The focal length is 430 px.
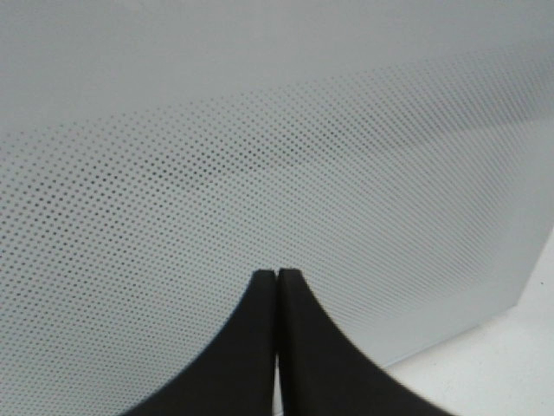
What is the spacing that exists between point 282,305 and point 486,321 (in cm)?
24.9

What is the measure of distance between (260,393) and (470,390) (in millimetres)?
239

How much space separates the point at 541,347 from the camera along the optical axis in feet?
0.898

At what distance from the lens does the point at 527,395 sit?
0.249 m

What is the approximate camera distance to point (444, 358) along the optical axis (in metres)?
0.270

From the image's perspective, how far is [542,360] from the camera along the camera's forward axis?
26.6 centimetres

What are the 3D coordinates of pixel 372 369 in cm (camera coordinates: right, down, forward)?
(1.6, 3.0, 7.2)

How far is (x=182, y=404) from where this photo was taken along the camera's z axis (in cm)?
6.1

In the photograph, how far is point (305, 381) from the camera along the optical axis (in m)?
0.067

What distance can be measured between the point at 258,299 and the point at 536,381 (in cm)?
24.0

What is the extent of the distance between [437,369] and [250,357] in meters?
0.230

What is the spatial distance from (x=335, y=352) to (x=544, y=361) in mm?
256

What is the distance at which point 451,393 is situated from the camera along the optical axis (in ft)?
0.826

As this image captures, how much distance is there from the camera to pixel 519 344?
277mm

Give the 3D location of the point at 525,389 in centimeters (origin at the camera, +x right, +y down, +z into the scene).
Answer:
(14.6, 11.7, 25.1)

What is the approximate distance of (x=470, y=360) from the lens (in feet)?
0.879

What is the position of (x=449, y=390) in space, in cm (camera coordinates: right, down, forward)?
(10.2, 11.8, 25.3)
